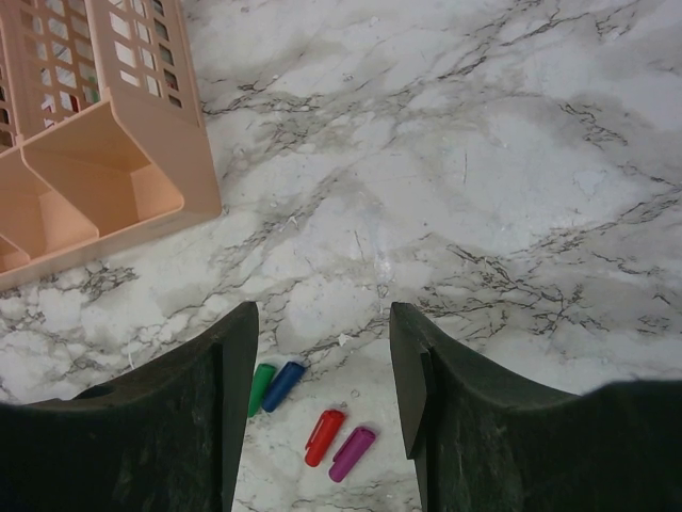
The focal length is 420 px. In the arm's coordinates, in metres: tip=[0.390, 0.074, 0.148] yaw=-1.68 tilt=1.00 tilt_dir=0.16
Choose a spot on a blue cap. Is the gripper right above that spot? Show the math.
Blue cap: pixel (292, 372)
Where the gripper would land: (406, 298)
Error right in the picture ≈ -0.079 m
Error up in the picture ≈ -0.051 m
Picture right, in the arm's axes = (cos(yaw), sin(yaw)) = (cos(-1.68), sin(-1.68)) = (-0.109, -0.994)
Picture up, in the arm's axes = (-sin(yaw), cos(yaw)) = (0.994, -0.109)
Move = error right × picture right + error up × picture up = -0.079 × (-0.109, -0.994) + (-0.051) × (0.994, -0.109) = (-0.042, 0.084) m
Goal = tip + move = (0.390, 0.074) + (-0.042, 0.084) = (0.348, 0.158) m
Distance to move = √((-0.042)² + 0.084²) = 0.094 m
Lined up (within 0.02 m)? 0.094 ≥ 0.02, so no
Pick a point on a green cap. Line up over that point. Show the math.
Green cap: pixel (266, 372)
Where the gripper would land: (406, 298)
Error right in the picture ≈ -0.100 m
Error up in the picture ≈ -0.052 m
Picture right, in the arm's axes = (cos(yaw), sin(yaw)) = (cos(-1.68), sin(-1.68)) = (-0.109, -0.994)
Picture up, in the arm's axes = (-sin(yaw), cos(yaw)) = (0.994, -0.109)
Move = error right × picture right + error up × picture up = -0.100 × (-0.109, -0.994) + (-0.052) × (0.994, -0.109) = (-0.041, 0.105) m
Goal = tip + move = (0.390, 0.074) + (-0.041, 0.105) = (0.349, 0.179) m
Distance to move = √((-0.041)² + 0.105²) = 0.113 m
Already lined up (within 0.02 m)? 0.113 ≥ 0.02, so no
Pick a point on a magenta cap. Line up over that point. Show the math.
Magenta cap: pixel (360, 440)
Where the gripper would land: (406, 298)
Error right in the picture ≈ -0.030 m
Error up in the picture ≈ -0.091 m
Picture right, in the arm's axes = (cos(yaw), sin(yaw)) = (cos(-1.68), sin(-1.68)) = (-0.109, -0.994)
Picture up, in the arm's axes = (-sin(yaw), cos(yaw)) = (0.994, -0.109)
Move = error right × picture right + error up × picture up = -0.030 × (-0.109, -0.994) + (-0.091) × (0.994, -0.109) = (-0.087, 0.040) m
Goal = tip + move = (0.390, 0.074) + (-0.087, 0.040) = (0.303, 0.114) m
Distance to move = √((-0.087)² + 0.040²) = 0.096 m
Already lined up (within 0.02 m)? 0.096 ≥ 0.02, so no
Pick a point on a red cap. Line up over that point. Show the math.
Red cap: pixel (333, 418)
Where the gripper would land: (406, 298)
Error right in the picture ≈ -0.049 m
Error up in the picture ≈ -0.079 m
Picture right, in the arm's axes = (cos(yaw), sin(yaw)) = (cos(-1.68), sin(-1.68)) = (-0.109, -0.994)
Picture up, in the arm's axes = (-sin(yaw), cos(yaw)) = (0.994, -0.109)
Move = error right × picture right + error up × picture up = -0.049 × (-0.109, -0.994) + (-0.079) × (0.994, -0.109) = (-0.073, 0.057) m
Goal = tip + move = (0.390, 0.074) + (-0.073, 0.057) = (0.317, 0.131) m
Distance to move = √((-0.073)² + 0.057²) = 0.093 m
Already lined up (within 0.02 m)? 0.093 ≥ 0.02, so no
